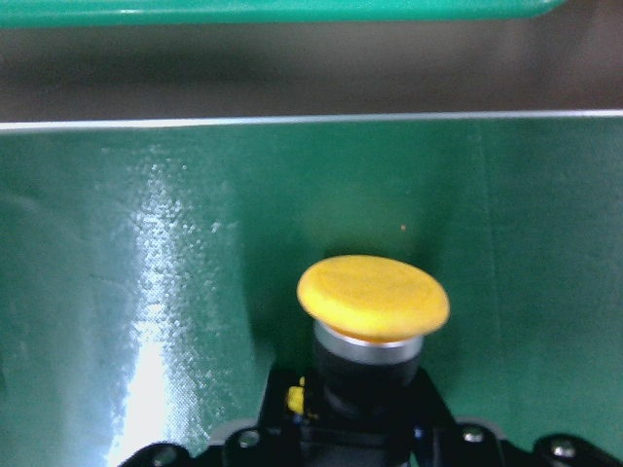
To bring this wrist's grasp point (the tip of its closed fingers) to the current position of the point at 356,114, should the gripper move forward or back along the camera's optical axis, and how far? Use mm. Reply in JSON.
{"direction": "forward", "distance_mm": 29}

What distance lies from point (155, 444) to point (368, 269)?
8.0cm

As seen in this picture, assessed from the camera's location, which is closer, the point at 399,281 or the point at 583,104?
the point at 399,281

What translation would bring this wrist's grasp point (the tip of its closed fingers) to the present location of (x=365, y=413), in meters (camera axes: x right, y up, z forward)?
(0.004, 0.005, -0.027)

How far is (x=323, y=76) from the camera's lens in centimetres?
18.6

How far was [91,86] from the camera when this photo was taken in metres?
0.187

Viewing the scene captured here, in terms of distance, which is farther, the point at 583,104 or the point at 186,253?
the point at 583,104

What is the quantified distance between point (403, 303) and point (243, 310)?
59 mm

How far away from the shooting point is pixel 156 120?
0.191 meters

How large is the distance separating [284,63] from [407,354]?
0.404ft

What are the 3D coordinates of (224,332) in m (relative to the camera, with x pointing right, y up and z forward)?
(-0.033, -0.036, 0.166)

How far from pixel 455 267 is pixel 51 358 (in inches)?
6.00

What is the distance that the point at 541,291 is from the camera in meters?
0.160

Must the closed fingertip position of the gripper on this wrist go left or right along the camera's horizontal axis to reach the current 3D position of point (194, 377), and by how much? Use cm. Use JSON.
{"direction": "left", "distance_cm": 5.7}

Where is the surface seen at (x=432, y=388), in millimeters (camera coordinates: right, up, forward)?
(37, -48, 139)

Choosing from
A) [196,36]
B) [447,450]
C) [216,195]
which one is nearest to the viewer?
[447,450]

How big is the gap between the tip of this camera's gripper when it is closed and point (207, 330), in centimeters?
5.5

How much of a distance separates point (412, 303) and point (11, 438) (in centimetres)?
16.6

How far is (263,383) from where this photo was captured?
0.170 metres

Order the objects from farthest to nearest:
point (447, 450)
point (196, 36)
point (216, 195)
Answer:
point (196, 36) > point (216, 195) > point (447, 450)

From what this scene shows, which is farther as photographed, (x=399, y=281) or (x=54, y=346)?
(x=54, y=346)

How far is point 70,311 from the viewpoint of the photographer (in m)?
0.164

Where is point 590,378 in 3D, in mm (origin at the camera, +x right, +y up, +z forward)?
(103, -54, 167)

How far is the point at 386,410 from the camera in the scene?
0.438 feet

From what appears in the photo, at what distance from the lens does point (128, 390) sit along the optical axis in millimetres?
172

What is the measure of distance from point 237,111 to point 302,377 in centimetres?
11.1

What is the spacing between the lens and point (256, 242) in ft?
0.523
